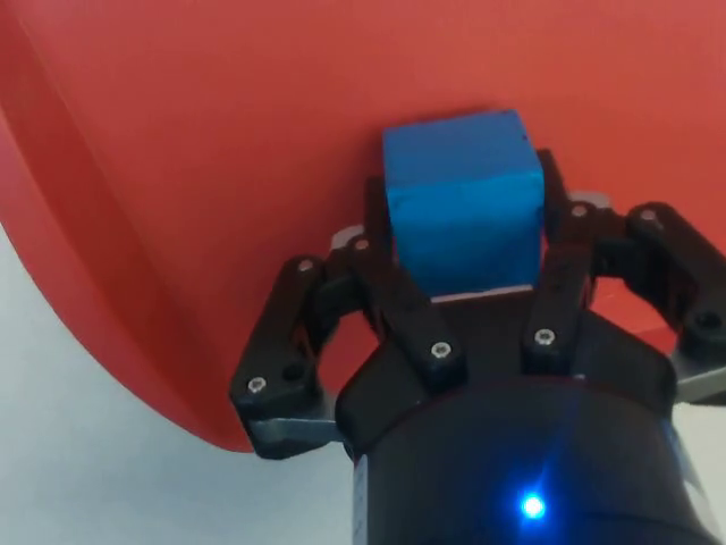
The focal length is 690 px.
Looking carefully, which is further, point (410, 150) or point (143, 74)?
point (143, 74)

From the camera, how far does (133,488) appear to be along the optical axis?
39.4 cm

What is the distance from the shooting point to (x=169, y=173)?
28.1cm

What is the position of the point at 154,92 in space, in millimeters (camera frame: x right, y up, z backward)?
(-79, 72, -262)

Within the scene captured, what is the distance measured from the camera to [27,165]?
24.9cm

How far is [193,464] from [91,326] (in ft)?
0.421

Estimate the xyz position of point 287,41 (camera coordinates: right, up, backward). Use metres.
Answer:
(-0.028, 0.089, -0.253)

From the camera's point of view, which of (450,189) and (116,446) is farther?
(116,446)

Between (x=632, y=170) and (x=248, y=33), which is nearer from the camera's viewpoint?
(x=248, y=33)

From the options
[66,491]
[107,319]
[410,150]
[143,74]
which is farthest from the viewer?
[66,491]

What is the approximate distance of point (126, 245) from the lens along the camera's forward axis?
0.952 ft

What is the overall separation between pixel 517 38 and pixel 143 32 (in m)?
0.136

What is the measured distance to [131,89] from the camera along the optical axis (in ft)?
0.854

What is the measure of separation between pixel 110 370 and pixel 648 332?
0.252 meters

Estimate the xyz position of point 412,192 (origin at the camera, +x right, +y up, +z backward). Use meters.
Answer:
(0.015, 0.028, -0.212)

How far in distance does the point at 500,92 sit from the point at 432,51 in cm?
3.2

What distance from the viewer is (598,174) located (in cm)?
29.0

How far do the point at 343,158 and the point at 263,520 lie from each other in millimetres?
242

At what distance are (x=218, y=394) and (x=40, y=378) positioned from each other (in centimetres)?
8.8

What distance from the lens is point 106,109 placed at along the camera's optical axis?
0.265 m

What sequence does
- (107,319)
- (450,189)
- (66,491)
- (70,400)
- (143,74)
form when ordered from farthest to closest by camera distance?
(66,491) → (70,400) → (107,319) → (143,74) → (450,189)

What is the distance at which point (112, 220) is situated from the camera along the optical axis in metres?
0.284

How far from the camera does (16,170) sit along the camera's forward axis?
249mm
